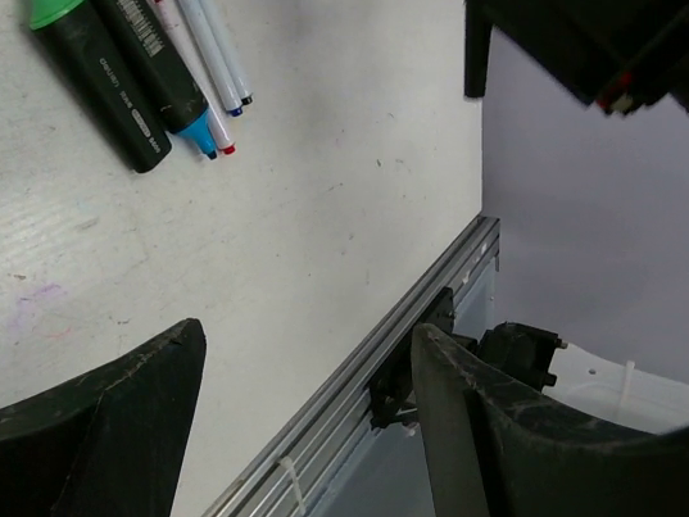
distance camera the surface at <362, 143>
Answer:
Approximately 424 mm.
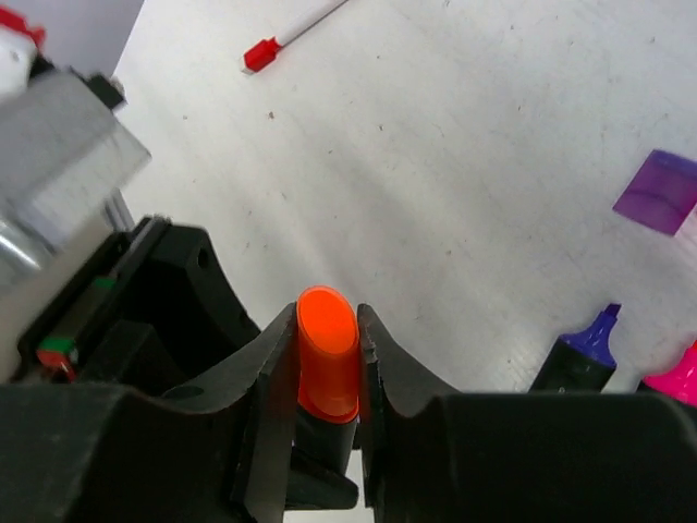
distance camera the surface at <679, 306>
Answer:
Approximately 189 mm.
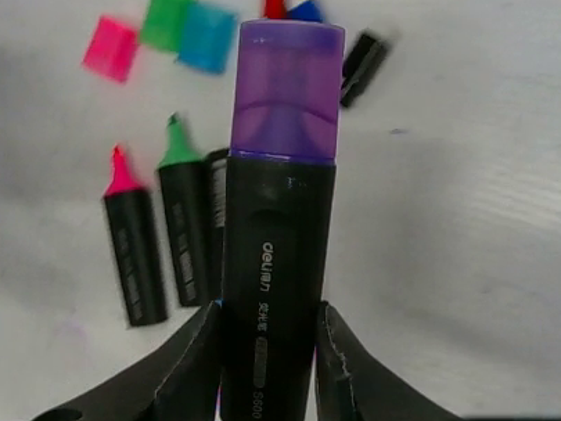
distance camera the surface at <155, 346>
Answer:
Approximately 296 mm.
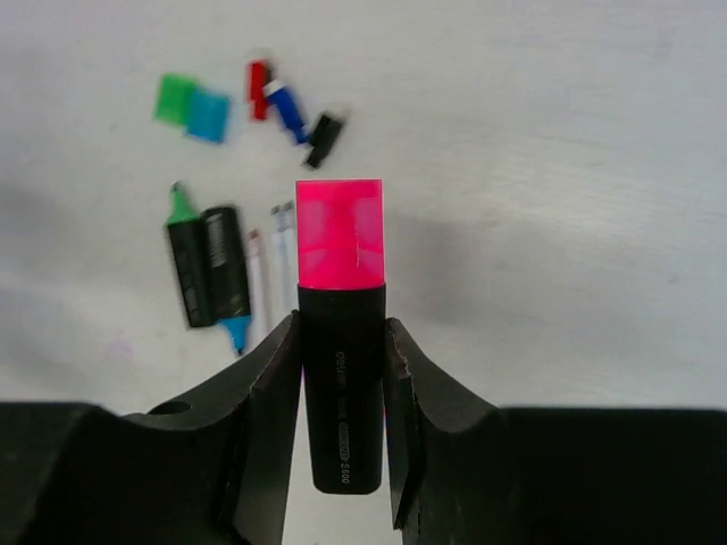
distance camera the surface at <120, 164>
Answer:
Approximately 326 mm.
